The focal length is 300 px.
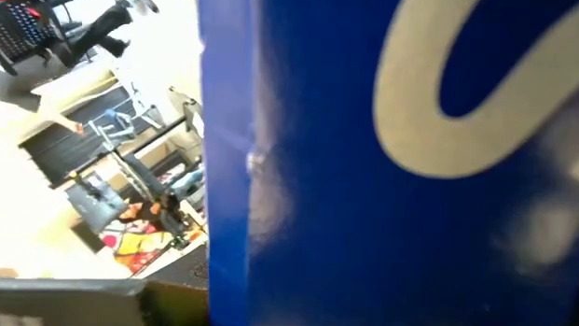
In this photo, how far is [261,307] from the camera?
53mm

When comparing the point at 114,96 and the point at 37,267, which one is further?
the point at 114,96

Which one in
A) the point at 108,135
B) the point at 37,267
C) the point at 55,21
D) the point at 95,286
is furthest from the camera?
the point at 108,135

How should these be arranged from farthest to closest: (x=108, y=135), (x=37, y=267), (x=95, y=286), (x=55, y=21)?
(x=108, y=135)
(x=37, y=267)
(x=55, y=21)
(x=95, y=286)

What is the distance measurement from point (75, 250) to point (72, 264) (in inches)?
5.25

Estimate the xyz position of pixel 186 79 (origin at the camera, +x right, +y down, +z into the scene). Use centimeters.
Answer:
(-102.1, -81.9, 298.6)

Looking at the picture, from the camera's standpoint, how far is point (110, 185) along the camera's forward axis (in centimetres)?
287.2

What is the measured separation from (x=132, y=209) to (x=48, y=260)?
0.964m

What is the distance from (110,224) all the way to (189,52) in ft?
5.895

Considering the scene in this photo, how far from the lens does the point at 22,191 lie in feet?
10.033

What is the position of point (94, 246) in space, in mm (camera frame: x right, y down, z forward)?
(-1985, 845, 3067)

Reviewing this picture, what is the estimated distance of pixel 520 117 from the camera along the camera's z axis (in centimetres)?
4.1

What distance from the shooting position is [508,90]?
4.1cm

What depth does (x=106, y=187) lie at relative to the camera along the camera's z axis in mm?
2853

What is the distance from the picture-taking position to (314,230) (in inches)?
1.93

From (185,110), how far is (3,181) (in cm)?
192.3

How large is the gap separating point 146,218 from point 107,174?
1.836 feet

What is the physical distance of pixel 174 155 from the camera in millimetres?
3623

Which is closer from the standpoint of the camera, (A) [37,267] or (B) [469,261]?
(B) [469,261]

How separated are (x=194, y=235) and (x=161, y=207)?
41.0 centimetres

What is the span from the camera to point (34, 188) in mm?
3104

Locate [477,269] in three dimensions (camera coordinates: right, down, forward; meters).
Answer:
(0.029, 0.016, 0.045)

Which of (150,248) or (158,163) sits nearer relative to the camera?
(150,248)
